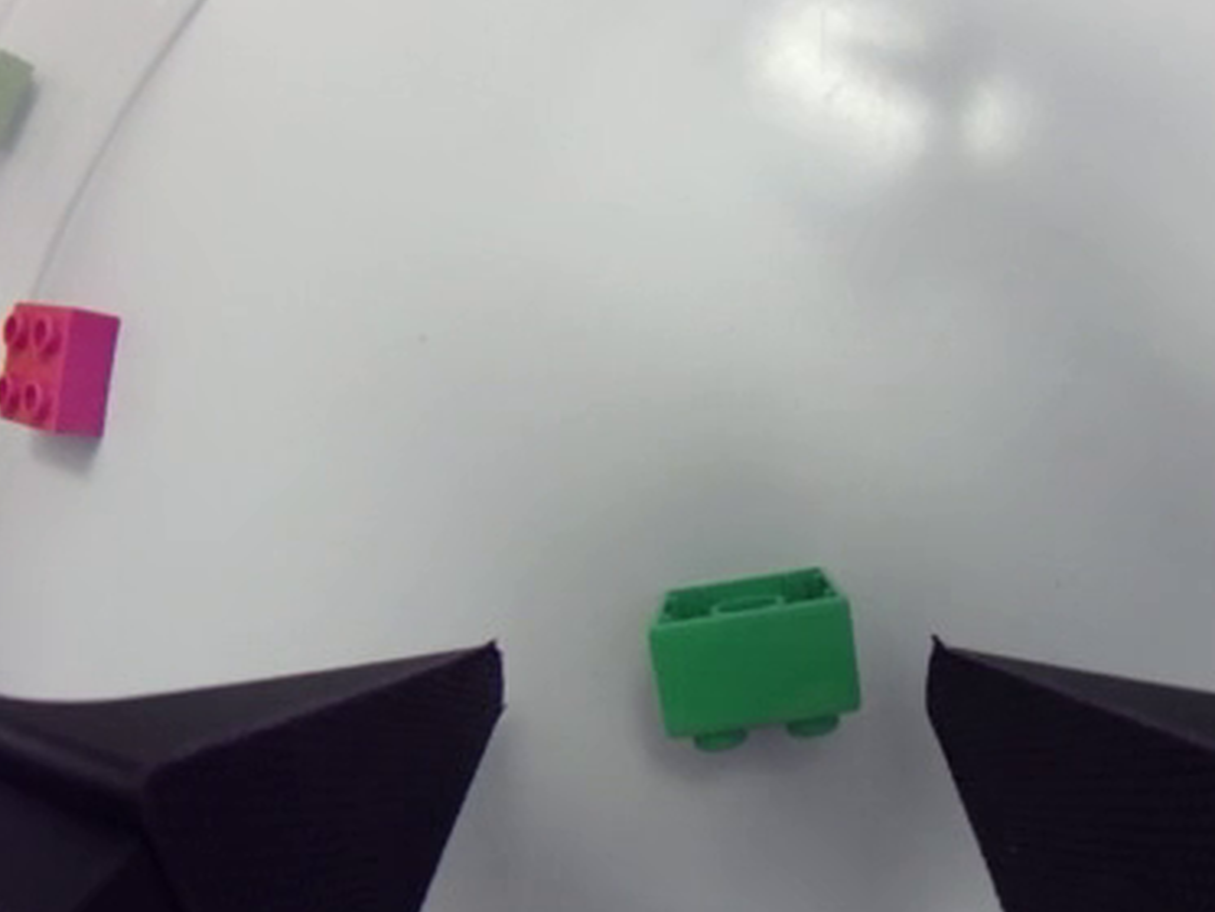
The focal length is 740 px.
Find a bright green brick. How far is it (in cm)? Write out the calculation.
Location: (754, 653)
Edges: (657, 673), (854, 646)
Span in the image = sqrt((854 - 657)^2 + (673 - 646)^2) = 199 px
Physical span ≈ 3.4 cm
Depth = focal length * physical span / span in the image = 740 * 3.4 / 199 = 12.6 cm
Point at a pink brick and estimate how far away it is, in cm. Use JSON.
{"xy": [79, 353], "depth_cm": 13.3}
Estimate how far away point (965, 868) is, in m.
0.144
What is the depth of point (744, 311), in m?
0.142
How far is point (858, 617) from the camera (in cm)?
14.3
